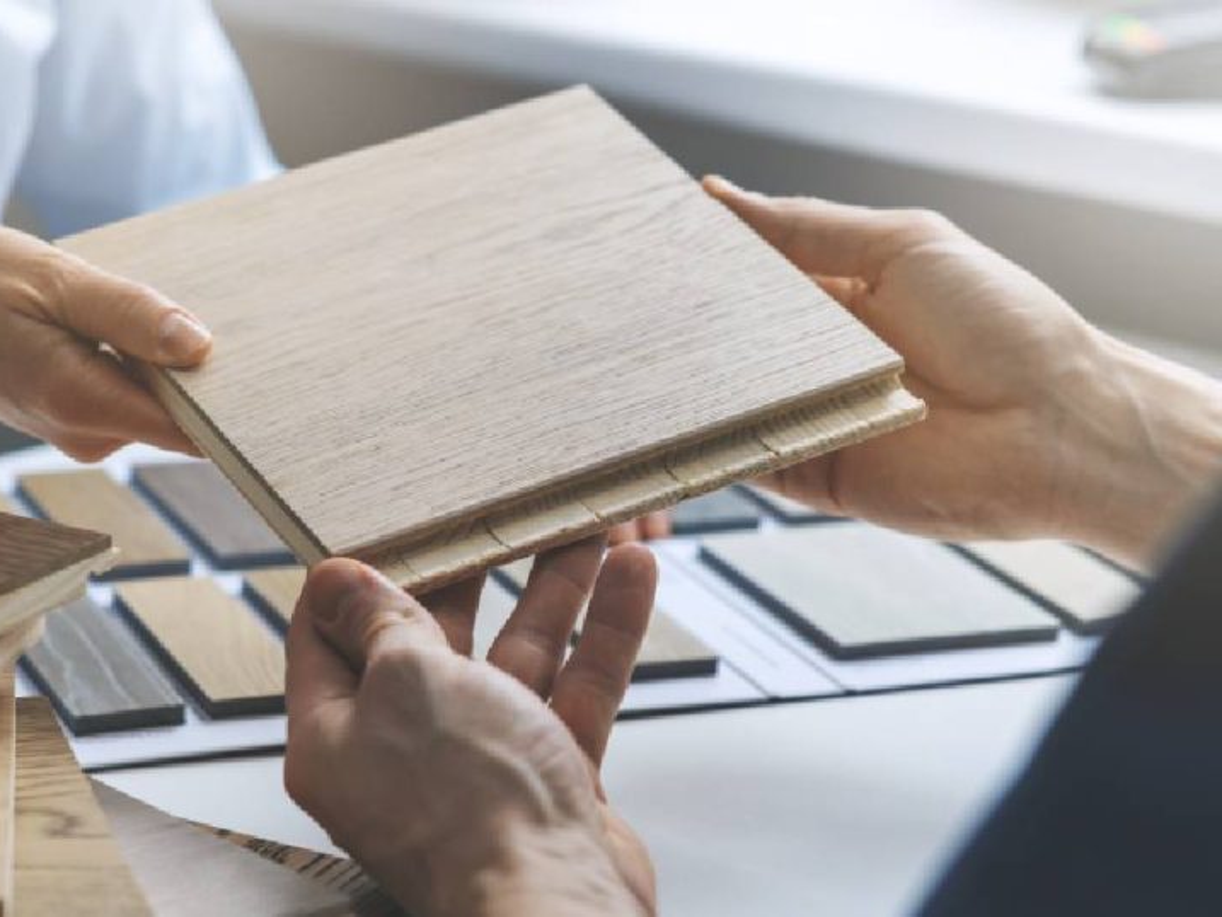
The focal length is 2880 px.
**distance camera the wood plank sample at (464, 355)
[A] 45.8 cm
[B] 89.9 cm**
[B]

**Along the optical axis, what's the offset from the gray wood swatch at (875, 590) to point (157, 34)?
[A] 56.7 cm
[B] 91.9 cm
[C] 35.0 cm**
[C]

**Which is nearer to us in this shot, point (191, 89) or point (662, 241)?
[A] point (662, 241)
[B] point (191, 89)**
[A]

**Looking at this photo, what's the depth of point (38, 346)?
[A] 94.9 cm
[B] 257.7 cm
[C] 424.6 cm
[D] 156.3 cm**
[A]

